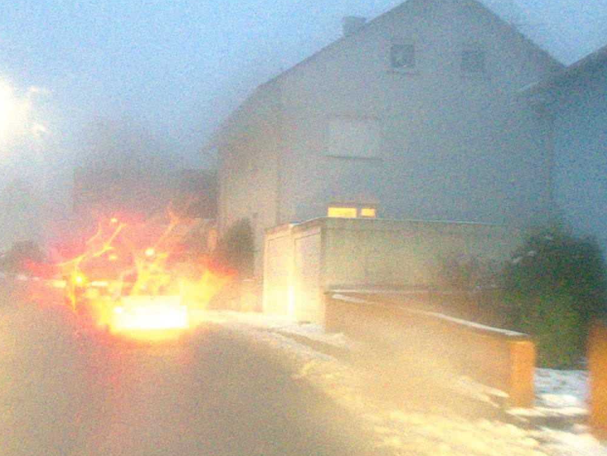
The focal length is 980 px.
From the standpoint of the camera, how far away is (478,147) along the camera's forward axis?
109 feet

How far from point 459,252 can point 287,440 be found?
1605 centimetres

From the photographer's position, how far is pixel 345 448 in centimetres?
829

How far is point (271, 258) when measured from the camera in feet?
93.4

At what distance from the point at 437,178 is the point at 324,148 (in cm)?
396

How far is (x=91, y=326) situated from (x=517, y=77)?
20.2 meters

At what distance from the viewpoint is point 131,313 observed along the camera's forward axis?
60.3ft

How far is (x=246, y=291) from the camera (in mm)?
28693

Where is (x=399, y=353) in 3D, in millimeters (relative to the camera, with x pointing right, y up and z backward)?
(1500, -1862, -15380)

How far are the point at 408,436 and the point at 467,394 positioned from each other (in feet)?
9.90

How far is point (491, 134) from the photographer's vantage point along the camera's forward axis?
33343 millimetres

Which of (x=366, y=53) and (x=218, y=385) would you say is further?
(x=366, y=53)

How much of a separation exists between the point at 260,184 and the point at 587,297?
66.7 feet

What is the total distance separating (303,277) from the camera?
25225 mm

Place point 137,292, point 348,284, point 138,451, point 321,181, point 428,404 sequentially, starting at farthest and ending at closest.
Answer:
point 321,181, point 348,284, point 137,292, point 428,404, point 138,451

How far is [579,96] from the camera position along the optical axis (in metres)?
23.5

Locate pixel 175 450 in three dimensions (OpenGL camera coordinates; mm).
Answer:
(-1067, -1758, -8074)

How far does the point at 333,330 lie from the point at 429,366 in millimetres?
6498

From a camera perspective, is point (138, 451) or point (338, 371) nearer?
point (138, 451)

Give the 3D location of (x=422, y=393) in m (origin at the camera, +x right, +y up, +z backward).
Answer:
(1.32, -1.75, -10.95)

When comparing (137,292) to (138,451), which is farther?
(137,292)

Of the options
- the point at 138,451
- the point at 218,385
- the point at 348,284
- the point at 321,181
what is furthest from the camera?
the point at 321,181

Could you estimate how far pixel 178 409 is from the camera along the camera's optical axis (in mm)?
10348
